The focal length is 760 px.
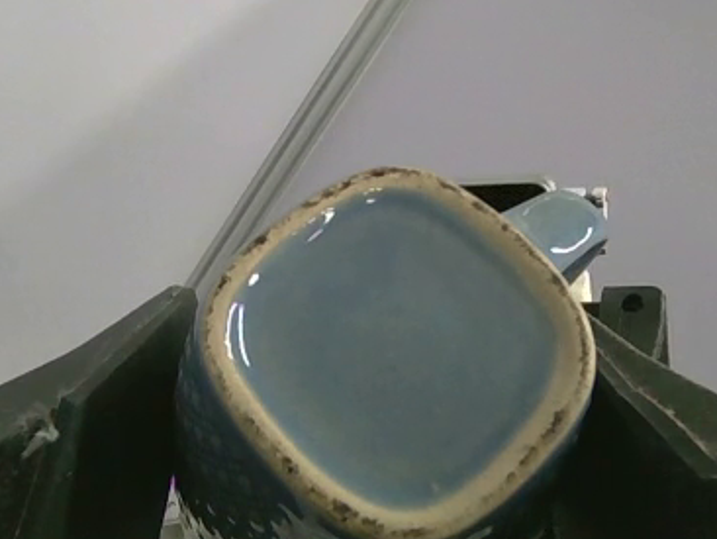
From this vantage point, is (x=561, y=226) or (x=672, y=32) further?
(x=672, y=32)

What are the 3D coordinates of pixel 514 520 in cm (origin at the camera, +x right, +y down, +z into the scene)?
(1.8, 2.8, 8.7)

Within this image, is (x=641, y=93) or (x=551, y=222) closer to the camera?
(x=551, y=222)

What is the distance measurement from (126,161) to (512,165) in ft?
1.357

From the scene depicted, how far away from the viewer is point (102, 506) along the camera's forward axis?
0.328 ft

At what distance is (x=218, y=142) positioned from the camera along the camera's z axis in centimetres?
89.0

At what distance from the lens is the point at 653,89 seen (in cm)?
73.1

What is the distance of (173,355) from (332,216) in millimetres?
48

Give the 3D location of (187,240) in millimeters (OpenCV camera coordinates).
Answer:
(-214, -38, 959)

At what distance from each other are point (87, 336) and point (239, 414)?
91.9cm

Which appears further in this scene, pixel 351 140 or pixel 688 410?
pixel 351 140

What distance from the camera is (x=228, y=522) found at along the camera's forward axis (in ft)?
0.321

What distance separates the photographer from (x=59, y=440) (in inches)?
3.40

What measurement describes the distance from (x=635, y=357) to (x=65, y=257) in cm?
81.7

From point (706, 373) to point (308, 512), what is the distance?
0.675 meters

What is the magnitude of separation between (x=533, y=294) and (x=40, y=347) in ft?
2.970

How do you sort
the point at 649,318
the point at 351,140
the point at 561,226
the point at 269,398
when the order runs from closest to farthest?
the point at 269,398, the point at 561,226, the point at 649,318, the point at 351,140

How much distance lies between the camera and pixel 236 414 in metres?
0.083

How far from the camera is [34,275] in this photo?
829mm

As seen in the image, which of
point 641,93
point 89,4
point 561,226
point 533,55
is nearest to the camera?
point 561,226

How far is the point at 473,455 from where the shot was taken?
8.3cm

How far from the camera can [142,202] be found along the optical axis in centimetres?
86.9

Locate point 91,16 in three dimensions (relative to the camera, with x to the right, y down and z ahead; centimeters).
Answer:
(-24.5, -23.2, 68.7)
